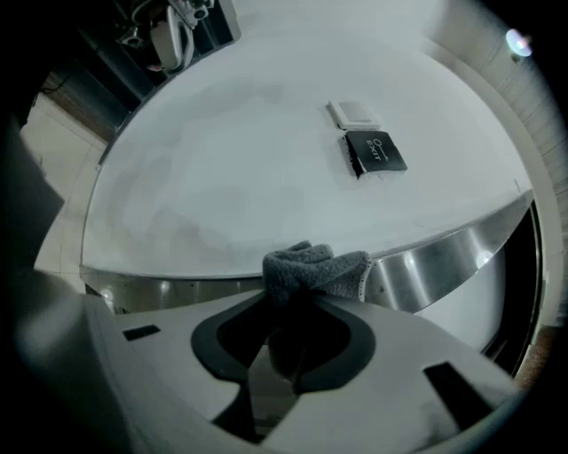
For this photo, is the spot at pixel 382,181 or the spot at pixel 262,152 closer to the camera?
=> The spot at pixel 382,181.
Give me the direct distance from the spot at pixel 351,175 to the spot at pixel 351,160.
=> 0.029 metres.
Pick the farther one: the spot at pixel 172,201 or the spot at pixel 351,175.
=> The spot at pixel 172,201.
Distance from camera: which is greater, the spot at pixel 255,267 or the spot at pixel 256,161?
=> The spot at pixel 256,161.
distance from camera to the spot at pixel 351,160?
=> 0.179 metres.
